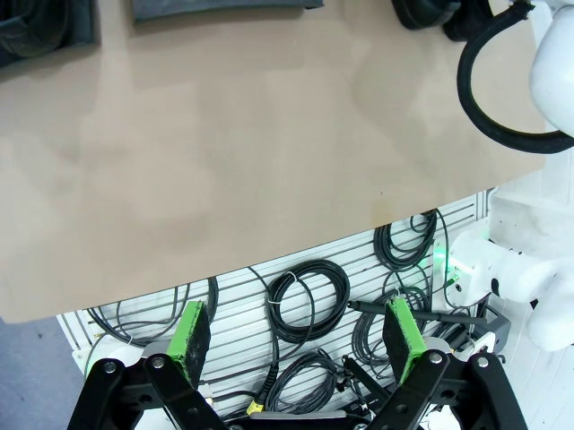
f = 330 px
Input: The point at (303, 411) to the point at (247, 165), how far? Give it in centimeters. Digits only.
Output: 61.4
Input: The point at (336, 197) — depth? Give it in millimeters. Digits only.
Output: 451
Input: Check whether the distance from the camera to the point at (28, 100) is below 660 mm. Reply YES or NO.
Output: YES
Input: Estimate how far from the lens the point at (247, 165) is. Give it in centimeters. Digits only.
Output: 39.7
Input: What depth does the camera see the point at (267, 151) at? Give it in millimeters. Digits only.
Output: 402
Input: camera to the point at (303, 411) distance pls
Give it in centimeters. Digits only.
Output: 68.7
